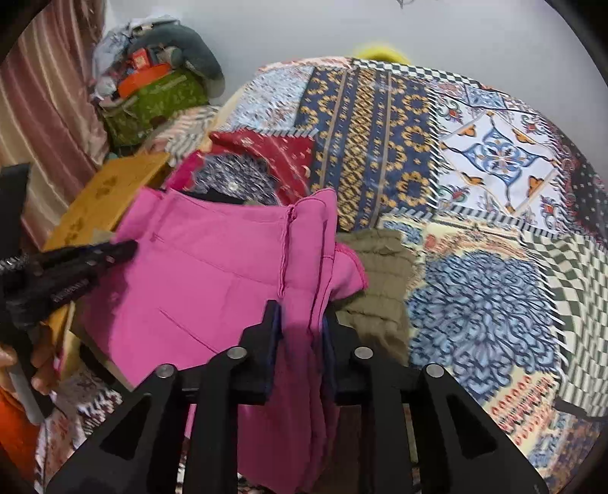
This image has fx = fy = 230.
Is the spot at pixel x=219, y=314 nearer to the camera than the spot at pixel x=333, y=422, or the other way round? The spot at pixel x=333, y=422.
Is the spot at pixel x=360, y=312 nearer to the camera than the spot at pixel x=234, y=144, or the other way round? The spot at pixel x=360, y=312.
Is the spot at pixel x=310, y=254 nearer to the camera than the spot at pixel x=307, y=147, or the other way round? The spot at pixel x=310, y=254.
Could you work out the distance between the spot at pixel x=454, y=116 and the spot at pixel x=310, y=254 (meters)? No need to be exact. Approximately 0.32 m.
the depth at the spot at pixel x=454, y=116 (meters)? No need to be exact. Approximately 0.24 m.
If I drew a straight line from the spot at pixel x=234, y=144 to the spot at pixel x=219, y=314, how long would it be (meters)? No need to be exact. Approximately 0.24 m.
